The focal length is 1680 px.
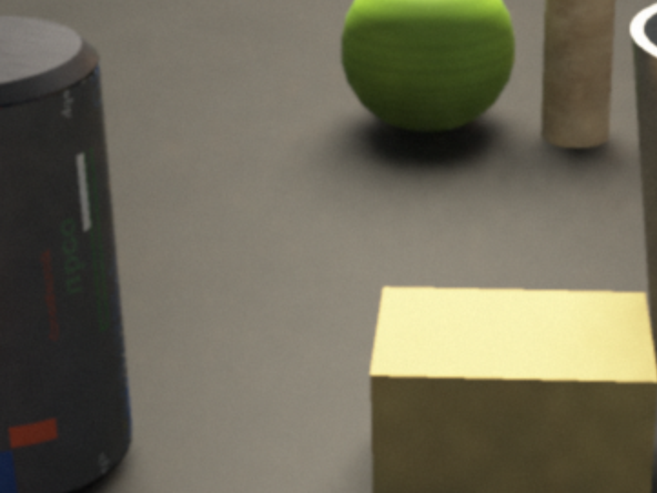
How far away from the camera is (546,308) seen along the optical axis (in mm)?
467

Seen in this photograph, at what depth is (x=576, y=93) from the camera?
0.679 metres

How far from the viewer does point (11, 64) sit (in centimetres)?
42.3

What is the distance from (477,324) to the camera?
0.459 meters

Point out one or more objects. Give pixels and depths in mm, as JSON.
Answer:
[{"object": "block", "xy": [514, 404], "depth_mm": 435}, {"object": "cylinder", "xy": [577, 60], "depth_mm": 673}]

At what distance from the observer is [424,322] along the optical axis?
0.461 m

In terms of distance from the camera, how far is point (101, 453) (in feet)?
1.523

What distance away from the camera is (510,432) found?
43.9cm
